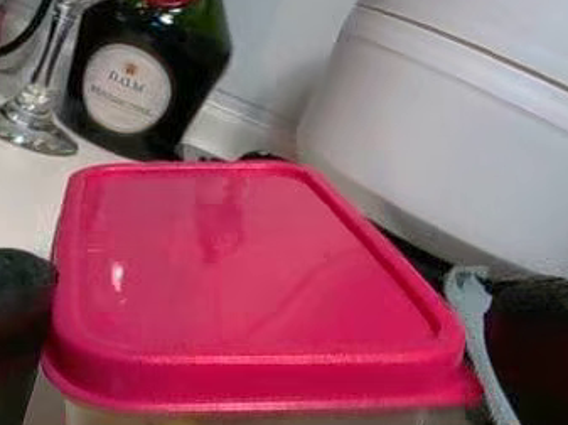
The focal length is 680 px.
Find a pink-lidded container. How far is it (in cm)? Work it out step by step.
Position in the image: (250, 358)
Edges: (68, 398), (476, 398)
Size in pixels = 476 − 68 = 408 px
Actual size ≈ 5.9 cm
Depth = focal length × actual size ÷ size in pixels = 680 × 5.9 ÷ 408 = 9.8 cm
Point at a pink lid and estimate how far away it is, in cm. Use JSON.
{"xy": [228, 289], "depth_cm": 11.4}
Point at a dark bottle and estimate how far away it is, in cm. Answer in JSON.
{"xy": [152, 46], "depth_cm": 41.7}
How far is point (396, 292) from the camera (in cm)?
11.8
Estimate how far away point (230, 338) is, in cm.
9.8
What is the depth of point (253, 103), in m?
0.56
